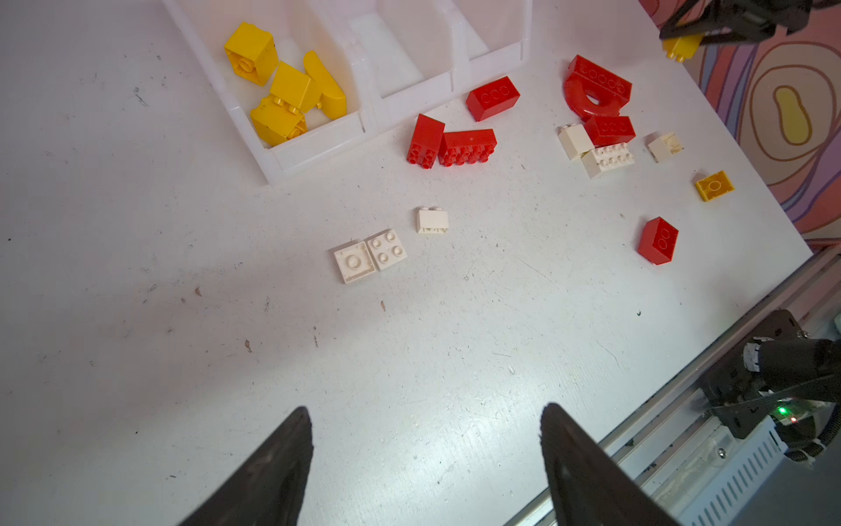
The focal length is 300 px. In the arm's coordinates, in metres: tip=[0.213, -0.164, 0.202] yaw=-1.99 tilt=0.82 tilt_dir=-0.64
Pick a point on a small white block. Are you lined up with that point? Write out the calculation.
Small white block: pixel (386, 249)
Going straight down, the gripper lands at: (371, 388)
Gap right in the picture ≈ 0.009 m
Gap up in the picture ≈ 0.125 m
Picture right, in the arm's axes = (cos(yaw), sin(yaw)) = (cos(-1.99), sin(-1.99)) = (-0.407, -0.913)
Picture up, in the arm's axes = (-sin(yaw), cos(yaw)) = (0.913, -0.407)
Move = gap right × picture right + gap up × picture up = 0.009 × (-0.407, -0.913) + 0.125 × (0.913, -0.407) = (0.110, -0.059) m
Goal = tip + move = (0.213, -0.164) + (0.110, -0.059) = (0.323, -0.223) m
Length of the move = √(0.110² + (-0.059)²) = 0.125 m
Lined up (within 0.02 m)? 0.125 ≥ 0.02, so no
